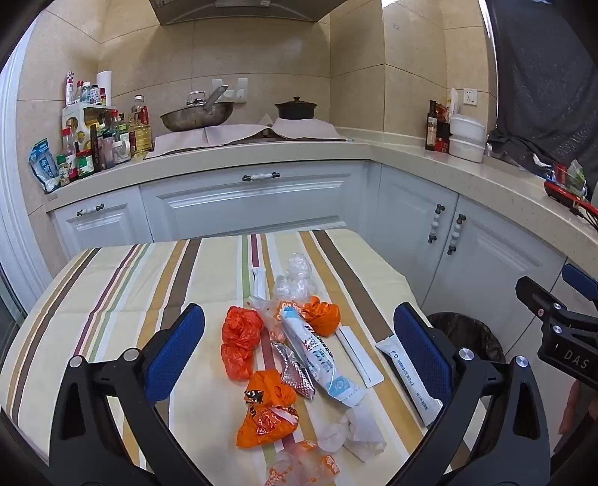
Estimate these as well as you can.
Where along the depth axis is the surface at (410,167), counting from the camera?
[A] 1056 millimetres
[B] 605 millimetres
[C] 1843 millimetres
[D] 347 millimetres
[B] 605 millimetres
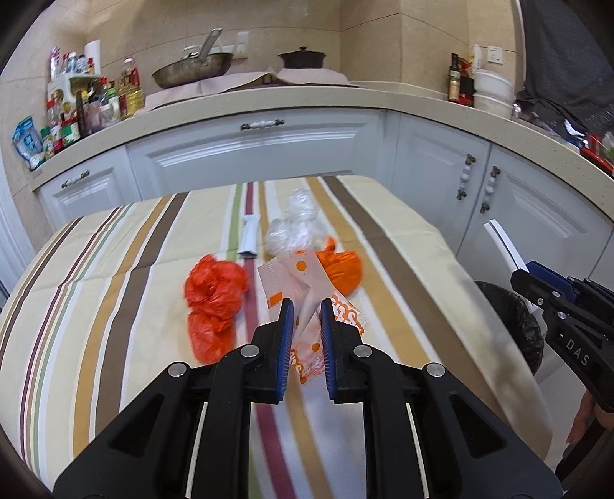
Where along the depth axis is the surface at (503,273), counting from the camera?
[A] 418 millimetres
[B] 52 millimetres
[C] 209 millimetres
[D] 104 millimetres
[A] 418 millimetres
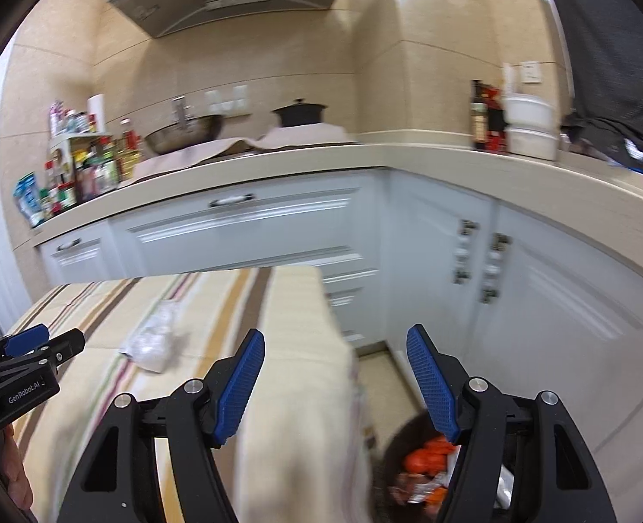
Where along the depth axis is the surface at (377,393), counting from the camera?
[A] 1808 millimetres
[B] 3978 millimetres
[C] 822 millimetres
[C] 822 millimetres
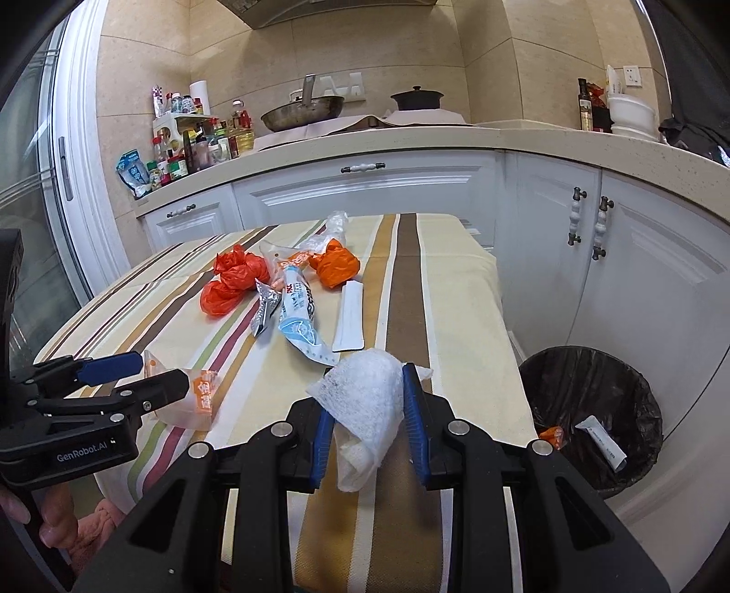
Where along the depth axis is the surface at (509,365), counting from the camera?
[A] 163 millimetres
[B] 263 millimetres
[A] 163 millimetres
